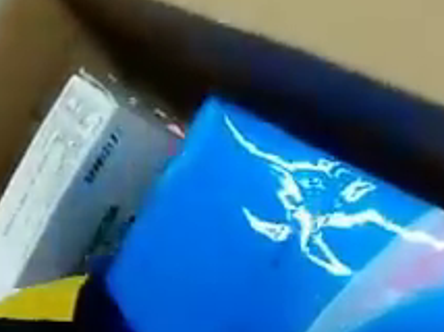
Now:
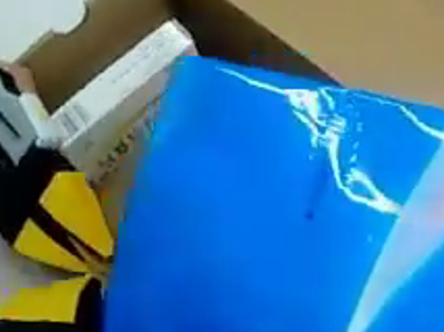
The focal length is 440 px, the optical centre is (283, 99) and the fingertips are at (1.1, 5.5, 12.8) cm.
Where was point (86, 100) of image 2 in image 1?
out of view
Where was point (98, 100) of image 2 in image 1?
out of view
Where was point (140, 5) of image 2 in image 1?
[36, 58]
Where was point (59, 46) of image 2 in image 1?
out of view
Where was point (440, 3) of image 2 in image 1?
out of view
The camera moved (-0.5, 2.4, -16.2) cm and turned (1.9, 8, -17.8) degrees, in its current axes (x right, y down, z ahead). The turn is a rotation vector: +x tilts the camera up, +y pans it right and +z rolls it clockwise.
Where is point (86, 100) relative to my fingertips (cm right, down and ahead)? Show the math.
Match in image 1: out of view, so can't triangulate
Depth: about 26.0 cm
Right of the camera: about -12.6 cm
Down from the camera: about 0.1 cm
Offset = (right, down, depth) - fingertips = (-12.6, 0.1, 26.0) - (1.1, 5.5, 12.8) = (-13.7, -5.4, 13.2) cm
Between the fingers? no
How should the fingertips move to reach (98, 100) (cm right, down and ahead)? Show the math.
Match in image 1: out of view, so can't triangulate
Depth: about 26.0 cm
Right of the camera: about -11.7 cm
Down from the camera: about 0.1 cm
Offset = (right, down, depth) - fingertips = (-11.7, 0.1, 26.0) - (1.1, 5.5, 12.8) = (-12.8, -5.4, 13.2) cm
Between the fingers? no
